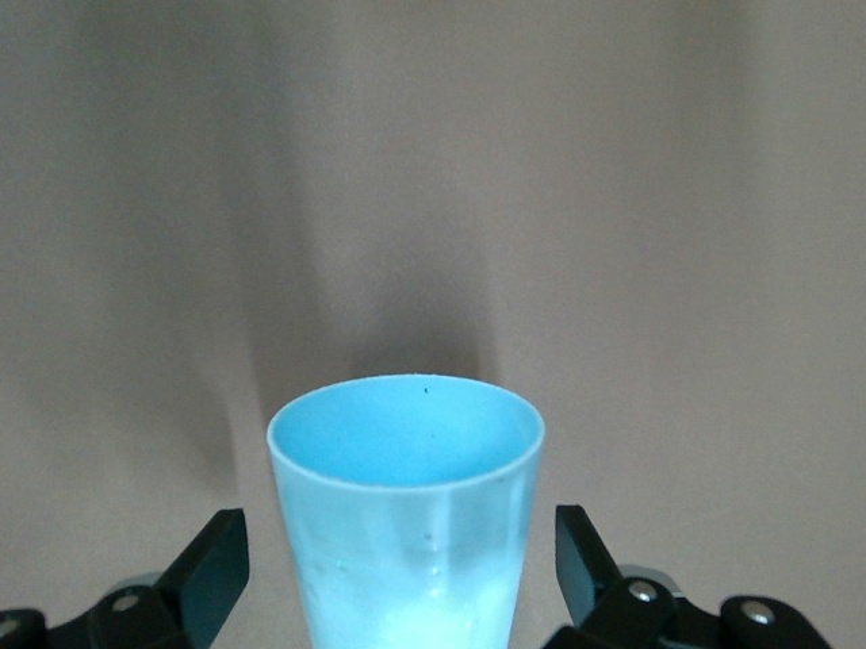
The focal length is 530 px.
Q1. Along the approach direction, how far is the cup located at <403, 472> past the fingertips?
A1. Roughly 1.0 centimeters ahead of the tips.

